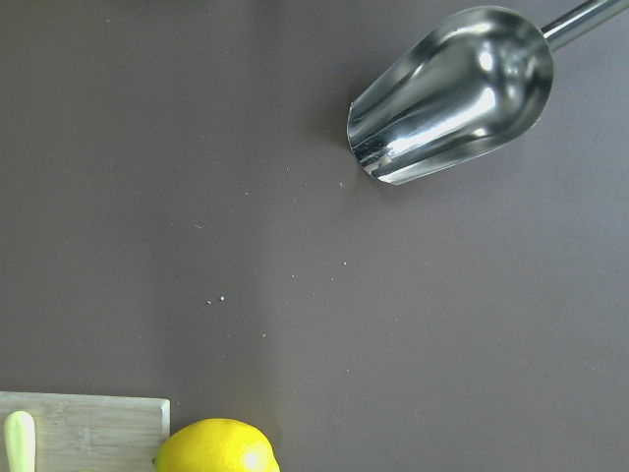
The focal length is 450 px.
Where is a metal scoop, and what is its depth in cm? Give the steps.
Pixel: (453, 93)
Edges: (445, 23), (530, 126)
Size in pixels = √((530 - 445)² + (126 - 23)²) = 134 px
Physical size ≈ 9.5 cm
Depth = focal length · physical size / size in pixels = 450 · 9.5 / 134 = 31.9 cm
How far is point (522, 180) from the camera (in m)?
0.358
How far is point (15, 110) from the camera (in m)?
0.358
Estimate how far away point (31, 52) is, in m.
0.356
